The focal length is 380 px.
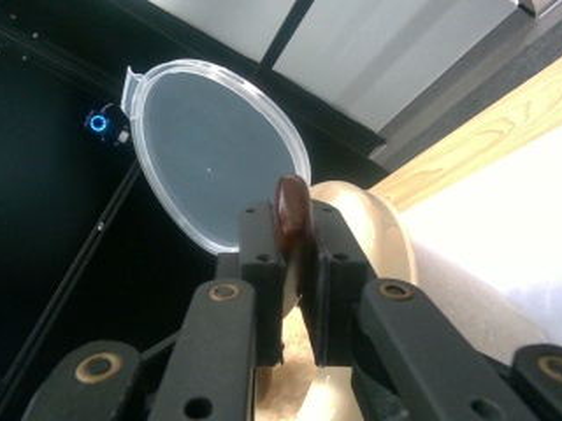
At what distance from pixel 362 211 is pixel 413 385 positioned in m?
0.133

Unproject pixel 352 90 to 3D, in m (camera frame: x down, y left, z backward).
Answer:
(-0.575, -0.336, -1.851)

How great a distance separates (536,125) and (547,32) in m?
1.342

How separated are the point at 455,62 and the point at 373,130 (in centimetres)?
49.5

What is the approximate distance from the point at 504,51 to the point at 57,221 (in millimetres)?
1726

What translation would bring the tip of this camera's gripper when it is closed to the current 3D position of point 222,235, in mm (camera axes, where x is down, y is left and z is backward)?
(14, 47, -185)

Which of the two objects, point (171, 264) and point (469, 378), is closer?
point (469, 378)

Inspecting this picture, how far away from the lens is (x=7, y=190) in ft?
3.590

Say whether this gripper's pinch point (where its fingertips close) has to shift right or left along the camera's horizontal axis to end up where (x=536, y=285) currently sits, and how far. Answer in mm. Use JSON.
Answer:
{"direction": "right", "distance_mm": 162}

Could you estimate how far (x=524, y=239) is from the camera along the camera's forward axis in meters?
0.276

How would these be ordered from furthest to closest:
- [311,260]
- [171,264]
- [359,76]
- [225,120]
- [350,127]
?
[350,127]
[359,76]
[171,264]
[225,120]
[311,260]

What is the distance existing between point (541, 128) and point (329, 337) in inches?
13.51

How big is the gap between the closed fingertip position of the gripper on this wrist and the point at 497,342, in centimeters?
13.2

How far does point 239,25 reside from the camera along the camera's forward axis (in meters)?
1.600

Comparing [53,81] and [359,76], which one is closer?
[53,81]

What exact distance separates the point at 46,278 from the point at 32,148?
443 mm

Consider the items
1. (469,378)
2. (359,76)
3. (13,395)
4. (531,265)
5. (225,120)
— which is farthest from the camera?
(359,76)

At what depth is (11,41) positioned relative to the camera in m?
1.247

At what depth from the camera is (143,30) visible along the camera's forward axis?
50.92 inches

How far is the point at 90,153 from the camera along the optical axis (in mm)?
1284

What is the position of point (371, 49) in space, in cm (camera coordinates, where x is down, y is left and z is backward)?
(-69.3, -38.6, -167.3)

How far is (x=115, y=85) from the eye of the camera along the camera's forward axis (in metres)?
1.390

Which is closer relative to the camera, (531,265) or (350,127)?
(531,265)

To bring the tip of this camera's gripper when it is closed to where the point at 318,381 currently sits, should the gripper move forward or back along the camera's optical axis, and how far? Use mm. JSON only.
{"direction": "forward", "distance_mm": 29}

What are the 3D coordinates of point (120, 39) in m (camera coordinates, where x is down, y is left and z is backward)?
(-0.612, 0.574, -1.316)

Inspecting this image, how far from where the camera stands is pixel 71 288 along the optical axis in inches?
42.18

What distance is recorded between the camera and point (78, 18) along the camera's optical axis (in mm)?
1272
